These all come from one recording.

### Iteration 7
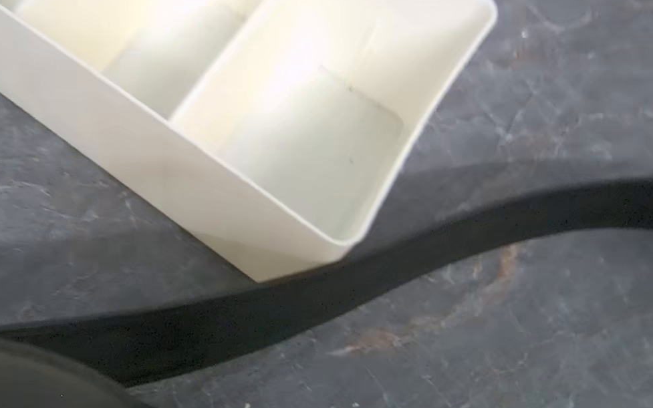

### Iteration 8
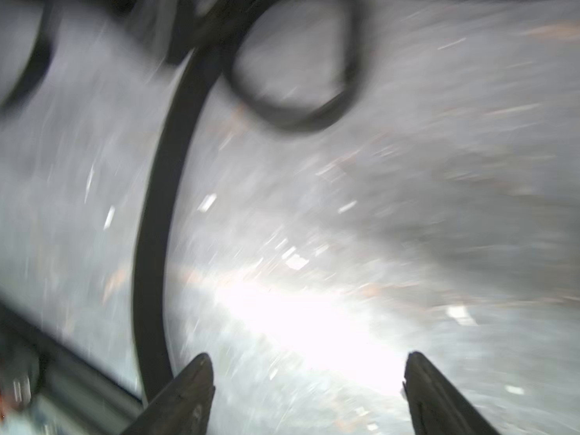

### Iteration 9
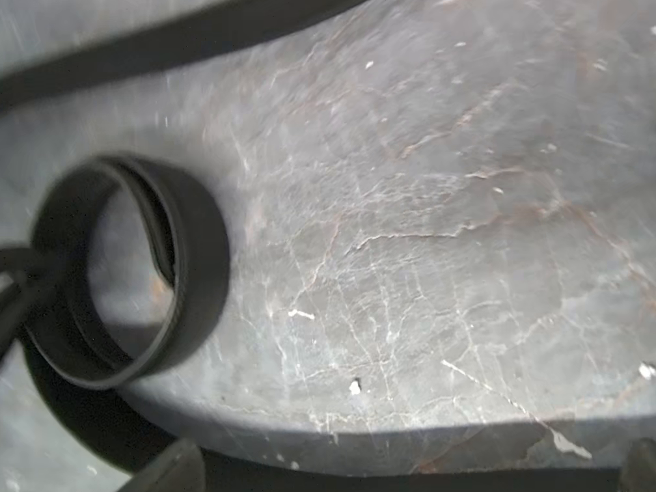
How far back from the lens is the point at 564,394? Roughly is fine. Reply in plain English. Roughly 0.17 meters.
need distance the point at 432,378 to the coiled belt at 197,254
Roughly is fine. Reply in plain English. They're about 0.12 meters apart.
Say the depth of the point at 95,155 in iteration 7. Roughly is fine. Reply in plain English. It's roughly 0.21 meters from the lens.
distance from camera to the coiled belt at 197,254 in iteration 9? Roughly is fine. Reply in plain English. Close to 0.22 meters.
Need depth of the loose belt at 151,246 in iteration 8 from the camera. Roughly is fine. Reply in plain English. Estimated at 0.28 meters.
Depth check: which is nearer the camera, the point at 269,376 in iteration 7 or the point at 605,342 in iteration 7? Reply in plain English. The point at 269,376 in iteration 7 is nearer the lens.
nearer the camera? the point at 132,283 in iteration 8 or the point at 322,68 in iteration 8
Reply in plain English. The point at 322,68 in iteration 8 is closest.
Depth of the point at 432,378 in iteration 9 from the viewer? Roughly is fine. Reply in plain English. About 0.19 meters from the camera.
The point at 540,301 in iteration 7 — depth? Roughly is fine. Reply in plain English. Somewhere near 0.25 meters.
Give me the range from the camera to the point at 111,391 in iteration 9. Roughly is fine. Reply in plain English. The depth is 0.28 meters.
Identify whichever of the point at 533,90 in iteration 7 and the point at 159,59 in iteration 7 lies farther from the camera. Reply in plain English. The point at 533,90 in iteration 7 is the farther one.
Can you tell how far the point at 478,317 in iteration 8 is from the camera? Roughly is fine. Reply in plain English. About 0.18 meters from the camera.
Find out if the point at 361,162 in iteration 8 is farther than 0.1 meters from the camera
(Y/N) Y.
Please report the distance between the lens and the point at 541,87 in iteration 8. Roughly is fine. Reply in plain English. Roughly 0.14 meters from the viewpoint.
